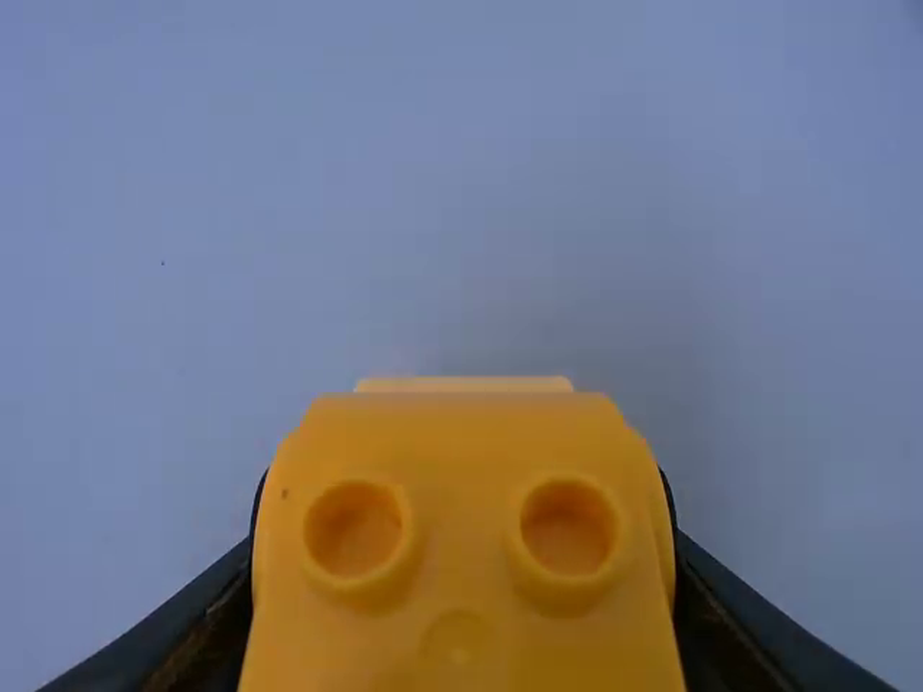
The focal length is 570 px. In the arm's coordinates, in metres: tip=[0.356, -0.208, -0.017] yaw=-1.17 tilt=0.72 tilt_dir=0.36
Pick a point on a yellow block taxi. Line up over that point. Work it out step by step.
Yellow block taxi: pixel (457, 635)
Where the gripper would land: (467, 559)
Gap right in the image ~ -0.002 m
Gap up in the image ~ -0.005 m
Image right, in the arm's axes = (cos(yaw), sin(yaw)) = (cos(-1.17), sin(-1.17)) = (0.390, -0.921)
Image up, in the arm's axes = (-sin(yaw), cos(yaw)) = (0.921, 0.390)
Move = gap right * image right + gap up * image up = -0.002 * (0.390, -0.921) + (-0.005) * (0.921, 0.390) = (-0.005, 0.000) m
Target = tip + move = (0.356, -0.208) + (-0.005, 0.000) = (0.351, -0.208) m
Length of the move = sqrt((-0.005)**2 + 0.000**2) = 0.005 m
Lined up before moving (within 0.02 m)? 0.005 < 0.02, so yes
